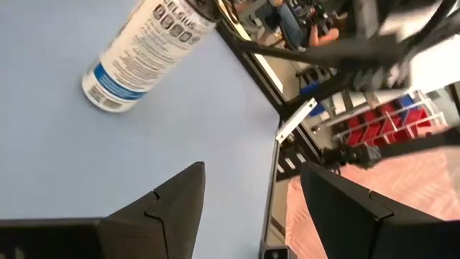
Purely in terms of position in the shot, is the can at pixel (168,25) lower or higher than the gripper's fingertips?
higher
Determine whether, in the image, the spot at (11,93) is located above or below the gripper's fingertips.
above
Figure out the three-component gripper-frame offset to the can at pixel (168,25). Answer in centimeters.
left: 5.9, up: 7.1, forward: 9.8
